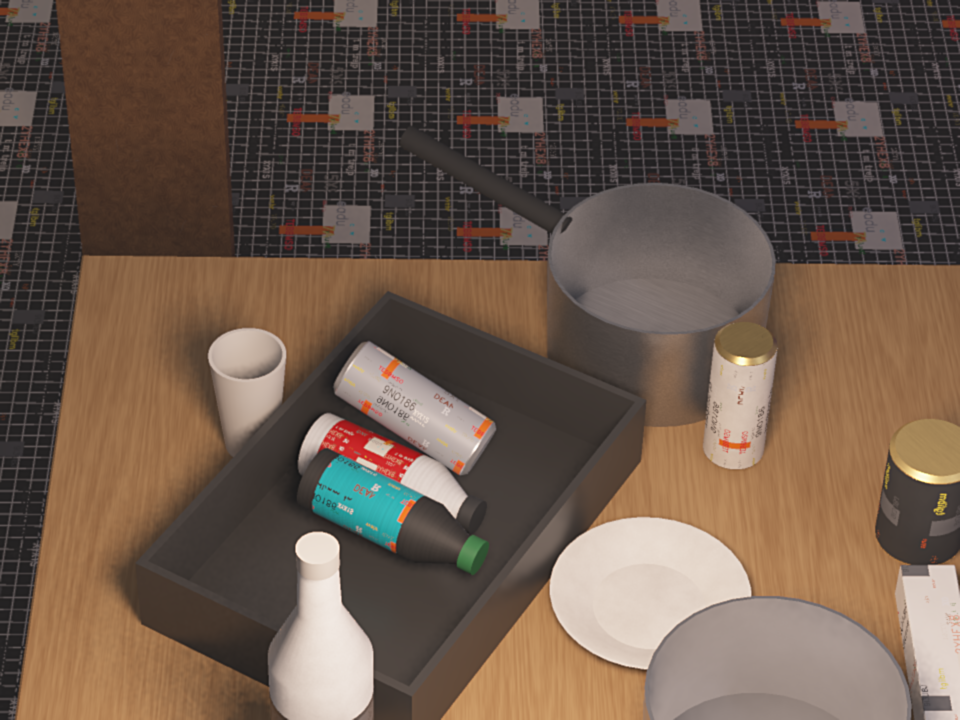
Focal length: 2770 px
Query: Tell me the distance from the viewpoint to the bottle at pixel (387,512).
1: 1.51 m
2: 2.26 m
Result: 2
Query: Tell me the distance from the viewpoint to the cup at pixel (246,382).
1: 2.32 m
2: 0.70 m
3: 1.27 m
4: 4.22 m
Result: 1
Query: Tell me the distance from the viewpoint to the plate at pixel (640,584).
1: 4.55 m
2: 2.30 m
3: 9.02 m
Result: 2
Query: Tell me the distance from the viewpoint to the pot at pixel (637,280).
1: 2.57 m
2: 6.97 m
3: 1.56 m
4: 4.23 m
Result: 1
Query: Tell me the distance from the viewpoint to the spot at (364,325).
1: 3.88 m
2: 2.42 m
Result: 2
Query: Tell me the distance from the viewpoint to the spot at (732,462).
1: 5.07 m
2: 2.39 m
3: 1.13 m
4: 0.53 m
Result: 2
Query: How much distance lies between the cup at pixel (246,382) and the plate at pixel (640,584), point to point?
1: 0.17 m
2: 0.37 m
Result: 2
